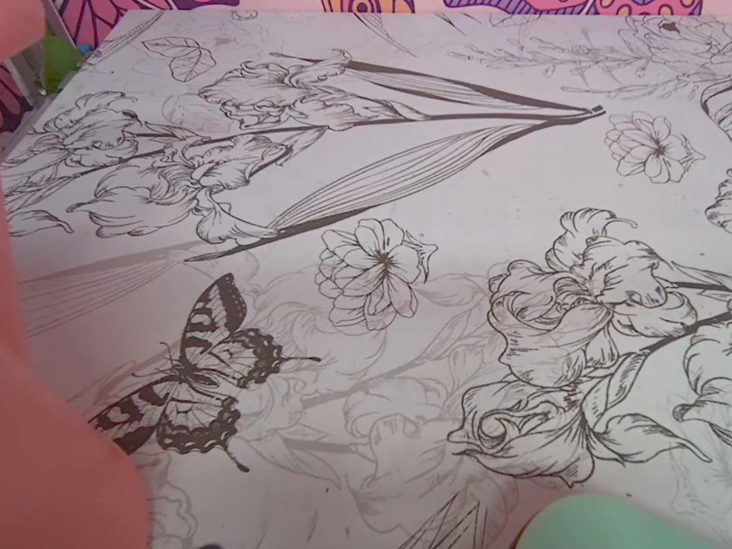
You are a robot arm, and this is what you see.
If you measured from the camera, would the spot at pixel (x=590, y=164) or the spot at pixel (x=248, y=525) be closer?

The closer one is the spot at pixel (x=248, y=525).

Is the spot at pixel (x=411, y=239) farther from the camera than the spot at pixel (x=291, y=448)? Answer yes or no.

Yes.

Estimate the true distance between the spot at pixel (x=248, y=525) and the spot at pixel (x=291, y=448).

Around 2.6 cm.

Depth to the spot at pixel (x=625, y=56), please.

It's 34.5 cm away.

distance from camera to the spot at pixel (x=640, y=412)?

I'd say 17.8 cm.

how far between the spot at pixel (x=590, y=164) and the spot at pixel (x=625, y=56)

Around 12.8 cm, point to point.

